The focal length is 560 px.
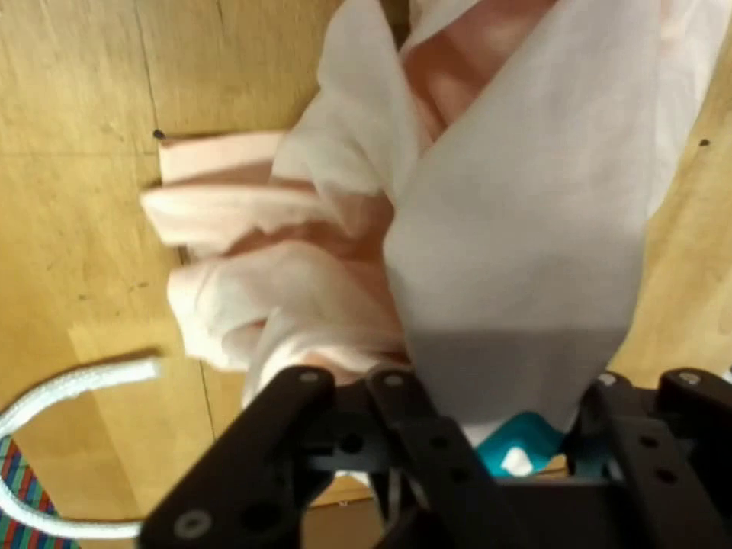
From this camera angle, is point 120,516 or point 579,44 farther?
point 120,516

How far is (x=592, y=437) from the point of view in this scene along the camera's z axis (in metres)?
0.12

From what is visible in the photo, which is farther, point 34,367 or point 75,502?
point 75,502

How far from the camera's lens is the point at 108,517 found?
0.52 meters

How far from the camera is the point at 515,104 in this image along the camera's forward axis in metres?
0.13

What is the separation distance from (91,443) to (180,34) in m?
0.33

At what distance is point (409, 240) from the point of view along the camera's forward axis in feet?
0.44

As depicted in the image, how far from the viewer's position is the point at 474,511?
7.8 centimetres

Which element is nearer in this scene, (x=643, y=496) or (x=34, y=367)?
(x=643, y=496)

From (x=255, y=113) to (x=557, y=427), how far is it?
20.9 cm

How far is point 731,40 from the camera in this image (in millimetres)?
287

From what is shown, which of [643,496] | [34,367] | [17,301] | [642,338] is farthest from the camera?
[642,338]

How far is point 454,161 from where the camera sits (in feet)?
0.43

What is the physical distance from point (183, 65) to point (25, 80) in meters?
0.07

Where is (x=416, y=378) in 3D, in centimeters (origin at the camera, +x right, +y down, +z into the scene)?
(1.2, 2.4, 13.0)

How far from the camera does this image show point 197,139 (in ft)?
0.92

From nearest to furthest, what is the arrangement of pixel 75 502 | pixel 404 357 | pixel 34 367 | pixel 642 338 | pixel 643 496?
pixel 643 496 < pixel 404 357 < pixel 34 367 < pixel 642 338 < pixel 75 502

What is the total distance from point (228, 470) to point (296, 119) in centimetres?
21.7

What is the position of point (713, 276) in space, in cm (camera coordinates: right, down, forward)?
(25.8, 0.1, 41.4)

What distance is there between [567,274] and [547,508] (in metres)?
0.06

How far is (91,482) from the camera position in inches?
18.77

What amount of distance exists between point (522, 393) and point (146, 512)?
50.1 centimetres

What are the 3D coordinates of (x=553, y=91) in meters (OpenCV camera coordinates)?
(0.042, -0.041, 0.124)
